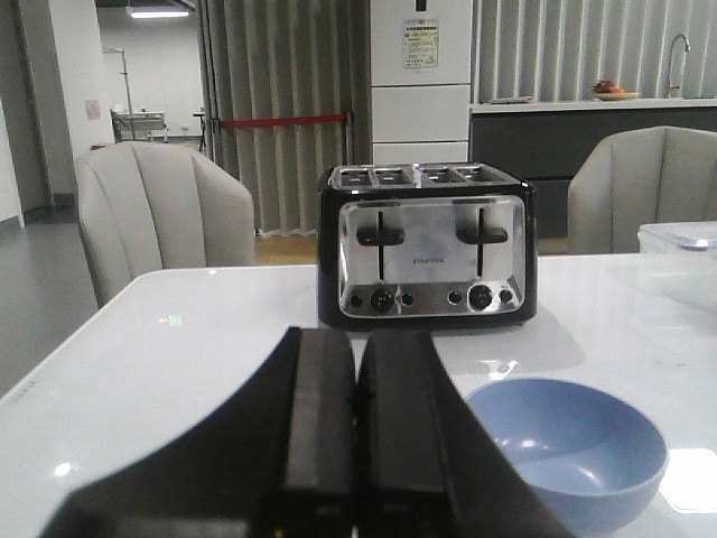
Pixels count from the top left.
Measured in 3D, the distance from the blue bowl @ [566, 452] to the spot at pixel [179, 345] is 43.4 cm.
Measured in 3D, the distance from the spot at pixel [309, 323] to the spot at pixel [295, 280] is 17.5 cm.
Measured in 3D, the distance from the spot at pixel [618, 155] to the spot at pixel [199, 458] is 182.4 cm.
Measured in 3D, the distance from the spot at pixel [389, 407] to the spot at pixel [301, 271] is 83.1 cm.
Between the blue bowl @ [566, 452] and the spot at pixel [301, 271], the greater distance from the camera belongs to the spot at pixel [301, 271].
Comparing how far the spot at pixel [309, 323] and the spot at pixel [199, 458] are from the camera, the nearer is the spot at pixel [199, 458].
